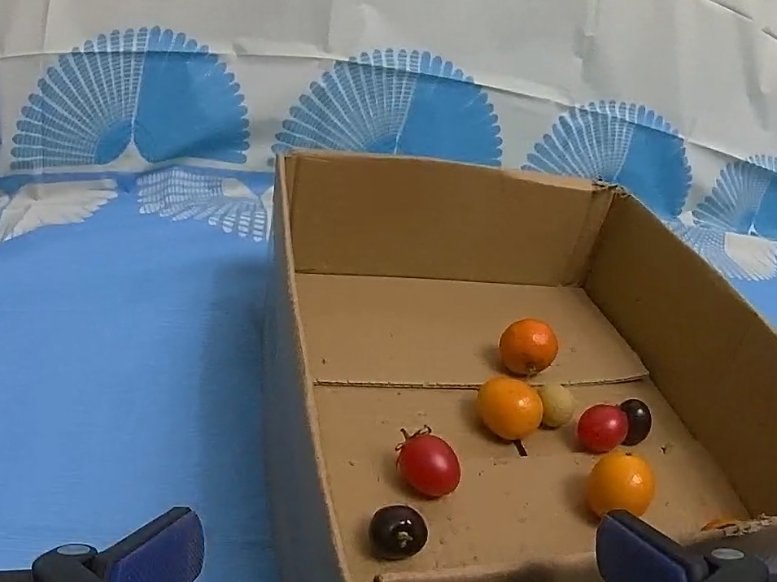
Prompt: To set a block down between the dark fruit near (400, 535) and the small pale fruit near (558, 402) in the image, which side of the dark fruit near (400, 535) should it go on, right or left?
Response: Right

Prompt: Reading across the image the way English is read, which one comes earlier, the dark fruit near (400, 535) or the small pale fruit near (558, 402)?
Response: The dark fruit

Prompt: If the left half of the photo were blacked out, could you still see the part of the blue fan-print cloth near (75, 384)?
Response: No

